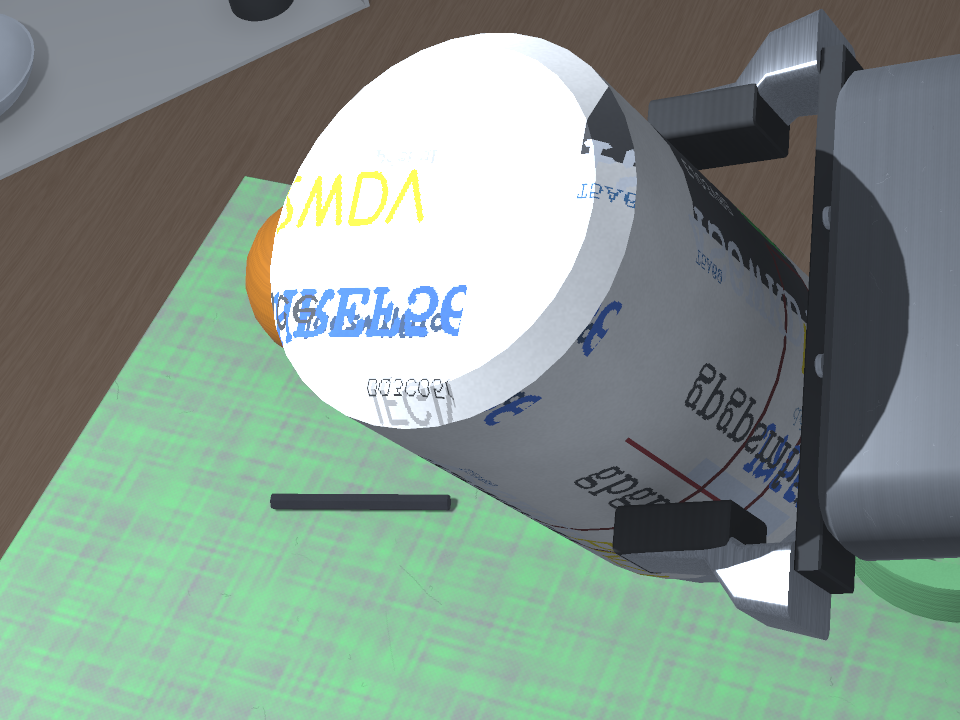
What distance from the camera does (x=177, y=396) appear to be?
3.210 feet

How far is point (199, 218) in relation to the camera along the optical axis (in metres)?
2.135

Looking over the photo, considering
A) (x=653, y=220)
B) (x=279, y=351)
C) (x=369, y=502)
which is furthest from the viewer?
(x=279, y=351)

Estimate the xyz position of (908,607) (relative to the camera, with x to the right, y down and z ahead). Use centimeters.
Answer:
(17.6, 10.2, 83.8)

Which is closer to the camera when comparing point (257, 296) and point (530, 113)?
point (530, 113)

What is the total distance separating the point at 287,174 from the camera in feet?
7.078

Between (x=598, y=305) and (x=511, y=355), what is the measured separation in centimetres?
2.0

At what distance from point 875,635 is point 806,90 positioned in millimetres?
418

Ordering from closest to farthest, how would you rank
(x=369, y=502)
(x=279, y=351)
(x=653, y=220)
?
(x=653, y=220), (x=369, y=502), (x=279, y=351)

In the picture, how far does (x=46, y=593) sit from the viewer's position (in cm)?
91.4

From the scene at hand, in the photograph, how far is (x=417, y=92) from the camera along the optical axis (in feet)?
1.415

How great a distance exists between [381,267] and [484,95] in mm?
41

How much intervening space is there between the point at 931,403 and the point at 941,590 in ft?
1.403

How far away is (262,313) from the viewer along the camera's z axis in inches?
37.06

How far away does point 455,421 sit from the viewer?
0.405 metres

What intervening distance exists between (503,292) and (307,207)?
0.057 m

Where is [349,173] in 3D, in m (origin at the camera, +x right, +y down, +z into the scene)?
(-0.028, -0.040, 0.433)

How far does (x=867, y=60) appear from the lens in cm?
213.4

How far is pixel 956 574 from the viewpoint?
82.0cm

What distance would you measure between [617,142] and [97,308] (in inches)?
67.67

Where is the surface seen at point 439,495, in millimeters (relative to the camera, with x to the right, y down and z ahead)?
(-18, 60, 908)
